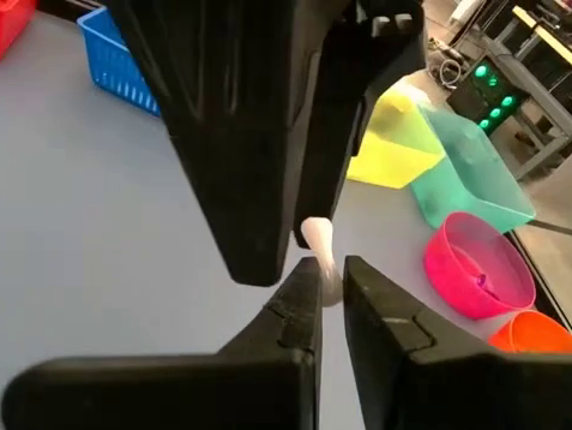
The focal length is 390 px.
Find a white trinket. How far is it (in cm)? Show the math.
Position in the image: (318, 245)
Edge pixels: (315, 218), (331, 305)
Size in the image = √((331 - 315)² + (305 - 218)²) = 88 px
Actual size ≈ 2.6 cm
Depth = focal length × actual size / size in the image = 390 × 2.6 / 88 = 11.5 cm
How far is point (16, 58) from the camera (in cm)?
34.1
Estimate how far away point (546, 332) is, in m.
0.386
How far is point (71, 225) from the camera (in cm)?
26.7
